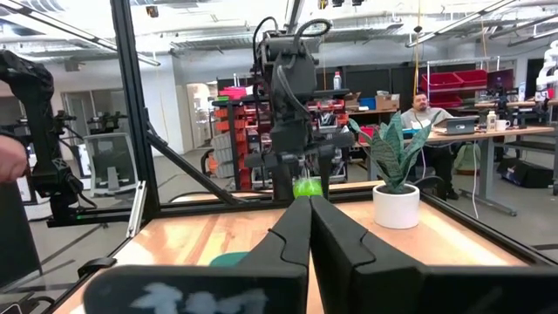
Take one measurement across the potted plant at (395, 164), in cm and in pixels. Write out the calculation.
Actual span ≈ 22.1 cm
Opposite edges: (390, 122), (405, 228)
Apparent span = √((405 - 390)² + (228 - 122)²) = 107 px
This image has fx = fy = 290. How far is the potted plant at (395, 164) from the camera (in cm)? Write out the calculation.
Depth = focal length · actual span / apparent span = 290 · 22.1 / 107 = 59.9 cm
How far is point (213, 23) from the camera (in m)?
4.358
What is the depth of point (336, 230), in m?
0.075
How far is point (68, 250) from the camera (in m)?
2.460
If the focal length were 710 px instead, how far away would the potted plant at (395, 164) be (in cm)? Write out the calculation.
Depth = focal length · actual span / apparent span = 710 · 22.1 / 107 = 146.6 cm
